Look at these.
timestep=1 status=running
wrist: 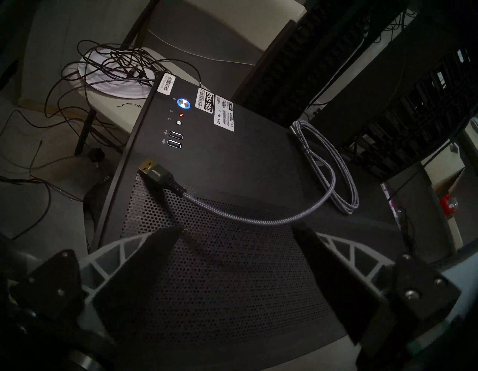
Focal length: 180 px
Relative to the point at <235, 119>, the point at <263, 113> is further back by 32.3 in.
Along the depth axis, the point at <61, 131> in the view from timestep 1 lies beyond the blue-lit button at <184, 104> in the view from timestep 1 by 19.6 in.
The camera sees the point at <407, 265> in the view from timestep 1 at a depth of 2.0 in.
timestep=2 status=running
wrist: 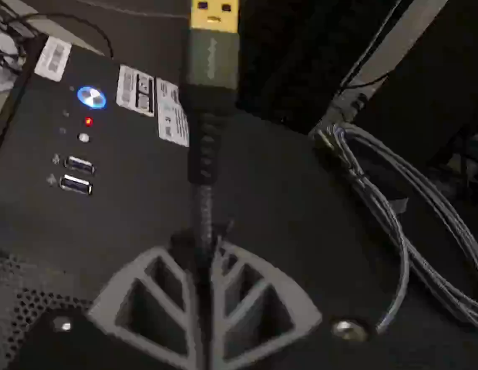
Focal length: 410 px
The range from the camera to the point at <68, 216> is 6.5 in.
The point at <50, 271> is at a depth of 5.7 in.
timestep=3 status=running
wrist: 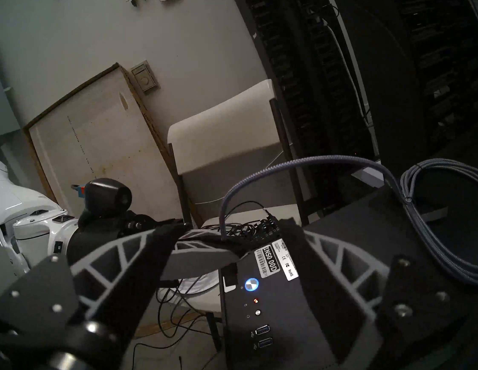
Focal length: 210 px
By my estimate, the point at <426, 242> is 7.5 in from the camera.
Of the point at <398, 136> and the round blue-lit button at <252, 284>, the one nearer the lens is the round blue-lit button at <252, 284>.
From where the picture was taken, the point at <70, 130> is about 32.6 in away.
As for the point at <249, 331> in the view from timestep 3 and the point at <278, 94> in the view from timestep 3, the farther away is the point at <278, 94> in the view from timestep 3.
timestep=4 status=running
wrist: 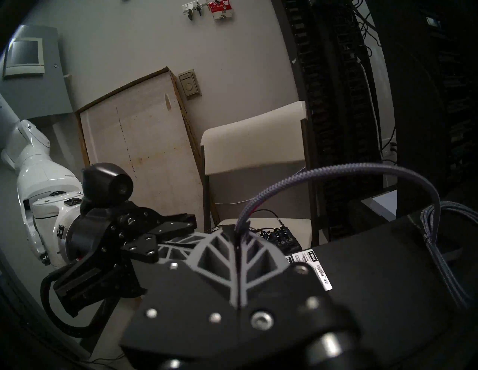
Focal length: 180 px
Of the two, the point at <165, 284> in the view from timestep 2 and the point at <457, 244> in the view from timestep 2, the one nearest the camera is the point at <165, 284> in the view from timestep 2.
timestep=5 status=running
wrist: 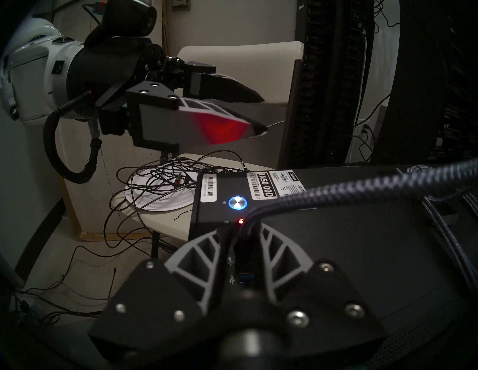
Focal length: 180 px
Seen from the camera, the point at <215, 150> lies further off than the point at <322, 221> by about 36.6 in.
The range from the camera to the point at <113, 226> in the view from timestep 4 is 5.2 in.
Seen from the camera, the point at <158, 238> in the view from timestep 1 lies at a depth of 3.6 in.
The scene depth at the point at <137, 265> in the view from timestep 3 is 3.3 in.
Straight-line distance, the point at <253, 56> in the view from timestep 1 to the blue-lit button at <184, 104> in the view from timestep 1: 38.6 in.
